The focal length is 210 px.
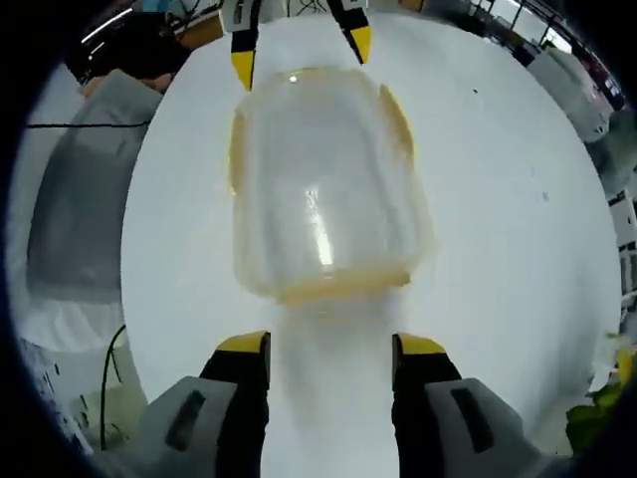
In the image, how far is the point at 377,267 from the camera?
0.167 meters

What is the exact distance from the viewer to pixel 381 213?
0.582 feet

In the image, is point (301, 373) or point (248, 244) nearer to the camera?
point (301, 373)

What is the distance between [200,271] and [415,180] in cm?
22.3

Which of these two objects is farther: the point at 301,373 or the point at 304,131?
the point at 304,131

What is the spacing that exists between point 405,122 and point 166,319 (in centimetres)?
34.0

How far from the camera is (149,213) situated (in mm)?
195

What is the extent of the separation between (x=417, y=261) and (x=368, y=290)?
4.8cm

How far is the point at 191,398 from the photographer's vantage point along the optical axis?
0.045 meters

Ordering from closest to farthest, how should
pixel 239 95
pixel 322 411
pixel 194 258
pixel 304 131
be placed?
pixel 322 411, pixel 194 258, pixel 304 131, pixel 239 95

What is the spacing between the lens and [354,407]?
0.460 feet

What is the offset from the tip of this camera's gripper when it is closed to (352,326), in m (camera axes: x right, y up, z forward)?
(0.009, -0.011, 0.030)

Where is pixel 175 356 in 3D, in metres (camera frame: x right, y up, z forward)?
(-0.160, -0.119, 0.156)

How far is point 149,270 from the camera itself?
178 mm

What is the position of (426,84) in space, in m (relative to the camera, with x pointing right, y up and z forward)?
(0.147, 0.235, 0.220)

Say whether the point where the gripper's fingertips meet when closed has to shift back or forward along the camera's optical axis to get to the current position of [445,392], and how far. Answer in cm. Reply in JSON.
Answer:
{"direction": "back", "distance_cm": 8.3}

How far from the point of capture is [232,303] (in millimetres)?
167

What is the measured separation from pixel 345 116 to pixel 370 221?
0.424ft

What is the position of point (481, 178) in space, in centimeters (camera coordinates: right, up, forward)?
(17.1, 7.1, 18.1)

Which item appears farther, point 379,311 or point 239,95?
point 239,95

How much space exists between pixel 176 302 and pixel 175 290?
1.2cm

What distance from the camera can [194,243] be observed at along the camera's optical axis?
181mm

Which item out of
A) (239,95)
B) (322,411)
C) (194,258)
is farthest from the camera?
(239,95)

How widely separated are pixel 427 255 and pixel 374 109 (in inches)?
6.91

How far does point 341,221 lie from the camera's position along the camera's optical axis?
178mm

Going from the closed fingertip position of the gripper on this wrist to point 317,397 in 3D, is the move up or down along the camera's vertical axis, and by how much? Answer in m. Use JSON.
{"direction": "down", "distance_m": 0.076}

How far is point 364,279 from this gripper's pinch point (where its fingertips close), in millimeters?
50
